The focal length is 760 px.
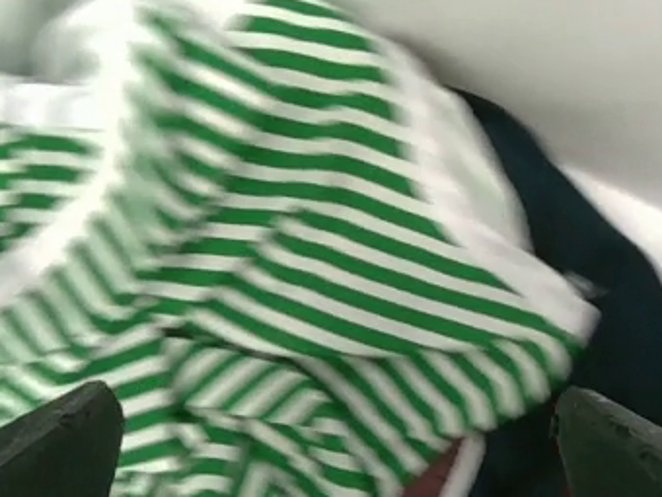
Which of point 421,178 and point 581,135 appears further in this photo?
point 581,135

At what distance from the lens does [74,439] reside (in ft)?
0.40

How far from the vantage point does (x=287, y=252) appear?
222mm

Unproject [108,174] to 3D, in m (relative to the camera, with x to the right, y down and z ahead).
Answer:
(-0.061, -0.020, 0.210)

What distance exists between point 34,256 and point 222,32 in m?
0.08

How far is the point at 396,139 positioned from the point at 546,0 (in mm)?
55

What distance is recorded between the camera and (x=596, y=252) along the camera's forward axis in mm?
243

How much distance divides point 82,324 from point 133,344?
0.01 m

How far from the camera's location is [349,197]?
0.23 meters

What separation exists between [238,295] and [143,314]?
28mm

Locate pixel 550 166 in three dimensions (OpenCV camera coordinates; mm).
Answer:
(74, -27, 257)

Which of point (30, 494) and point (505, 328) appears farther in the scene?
point (505, 328)

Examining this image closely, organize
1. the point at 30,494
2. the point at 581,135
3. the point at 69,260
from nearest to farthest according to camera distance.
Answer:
the point at 30,494 → the point at 69,260 → the point at 581,135

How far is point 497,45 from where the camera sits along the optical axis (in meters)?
0.24

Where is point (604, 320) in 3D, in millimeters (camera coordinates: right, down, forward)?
(86, 23, 236)

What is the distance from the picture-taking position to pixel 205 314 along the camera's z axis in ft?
0.73

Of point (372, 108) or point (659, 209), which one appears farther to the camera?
point (659, 209)

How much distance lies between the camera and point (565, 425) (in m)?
0.15

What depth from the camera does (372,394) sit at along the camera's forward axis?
22.2cm

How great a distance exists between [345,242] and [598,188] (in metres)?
0.11

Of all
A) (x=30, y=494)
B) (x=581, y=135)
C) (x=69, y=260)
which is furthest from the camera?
(x=581, y=135)

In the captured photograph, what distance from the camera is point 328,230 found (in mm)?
225

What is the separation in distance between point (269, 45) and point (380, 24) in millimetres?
49
